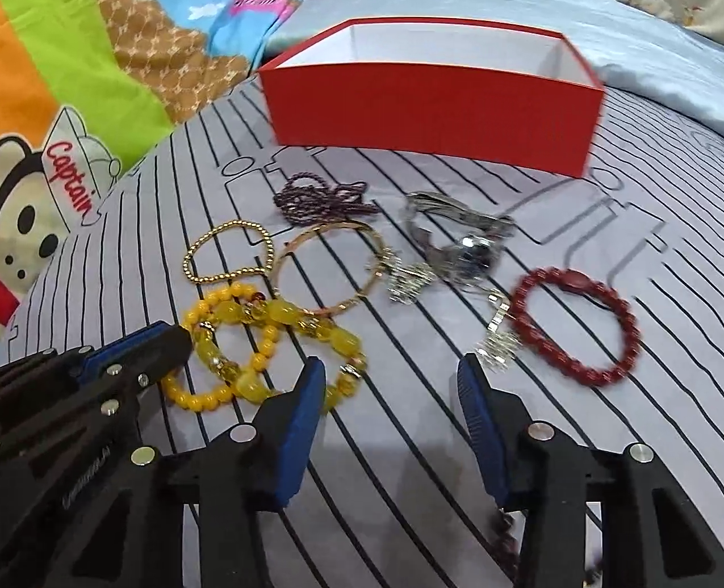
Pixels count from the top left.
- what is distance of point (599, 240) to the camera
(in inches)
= 6.3
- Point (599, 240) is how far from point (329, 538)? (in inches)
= 7.6
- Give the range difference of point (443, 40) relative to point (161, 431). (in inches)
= 5.9
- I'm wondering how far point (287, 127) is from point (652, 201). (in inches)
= 10.5
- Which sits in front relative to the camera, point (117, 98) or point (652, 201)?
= point (652, 201)
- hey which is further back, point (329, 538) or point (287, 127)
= point (287, 127)
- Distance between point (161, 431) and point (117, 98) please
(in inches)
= 14.1
